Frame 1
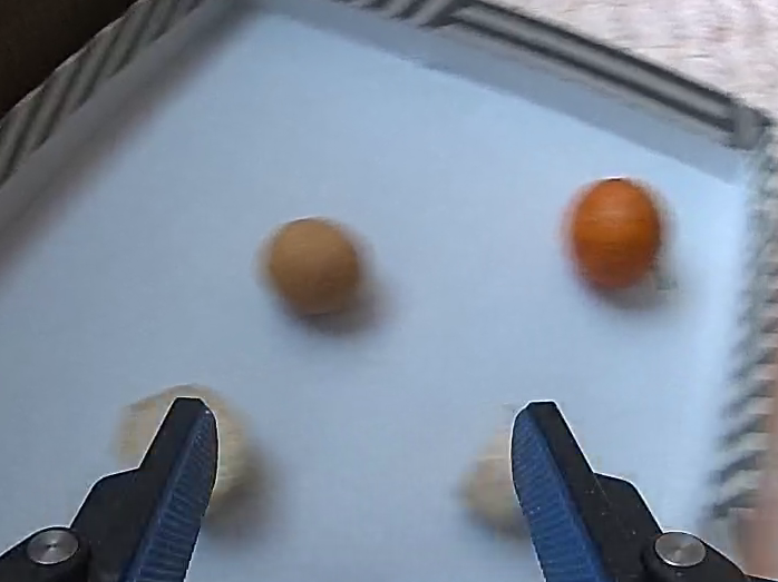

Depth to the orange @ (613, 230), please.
182 mm
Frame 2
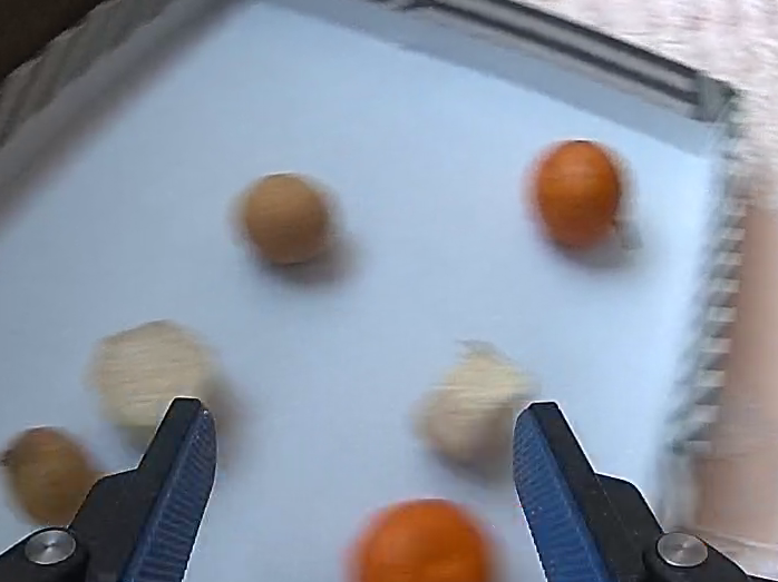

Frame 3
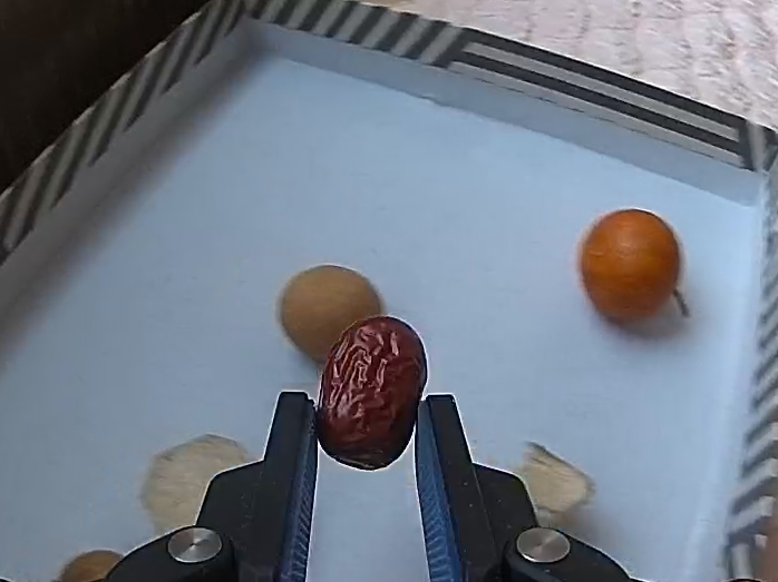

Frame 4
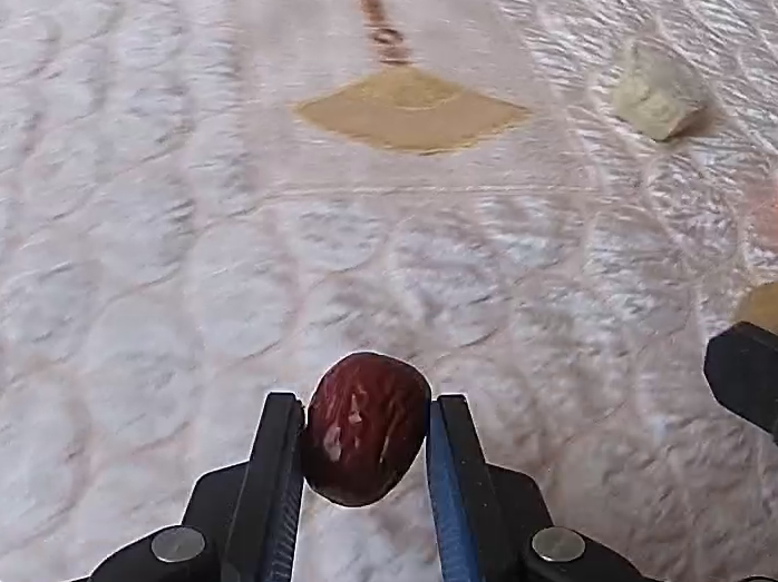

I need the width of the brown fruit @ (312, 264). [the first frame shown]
26 mm
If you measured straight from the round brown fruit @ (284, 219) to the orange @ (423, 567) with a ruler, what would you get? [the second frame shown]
100 mm
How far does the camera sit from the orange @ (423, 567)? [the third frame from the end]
126 mm
